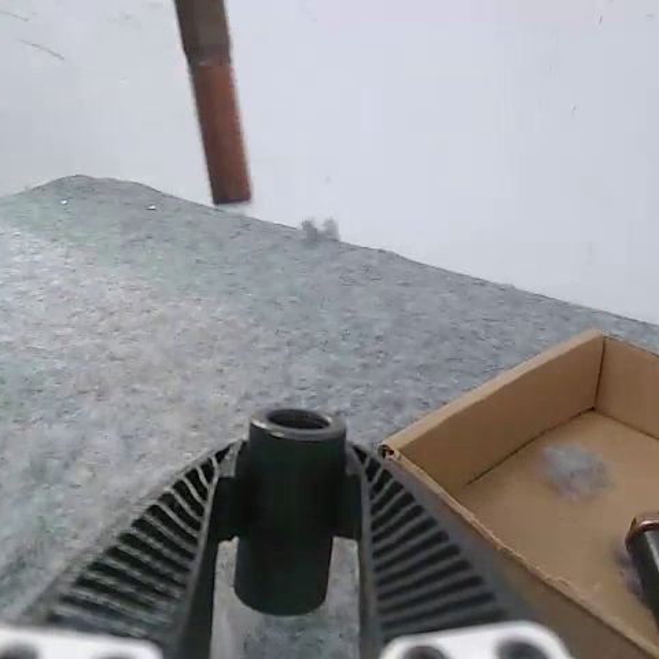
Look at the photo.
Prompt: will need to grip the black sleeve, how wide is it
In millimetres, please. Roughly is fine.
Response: 20 millimetres

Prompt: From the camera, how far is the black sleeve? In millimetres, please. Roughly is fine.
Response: 115 millimetres

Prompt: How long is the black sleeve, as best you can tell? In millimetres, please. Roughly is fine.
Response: 39 millimetres

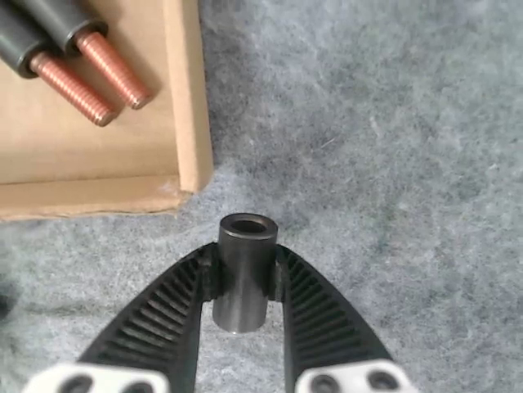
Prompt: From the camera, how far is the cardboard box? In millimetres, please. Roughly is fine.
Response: 109 millimetres

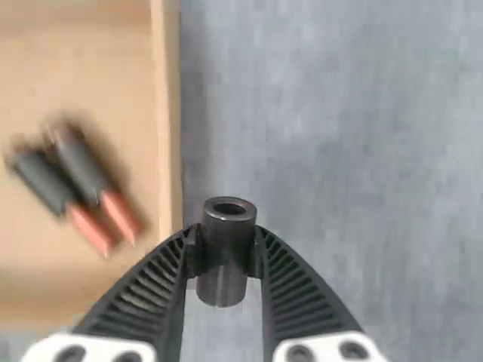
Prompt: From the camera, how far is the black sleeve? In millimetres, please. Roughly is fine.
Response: 120 millimetres

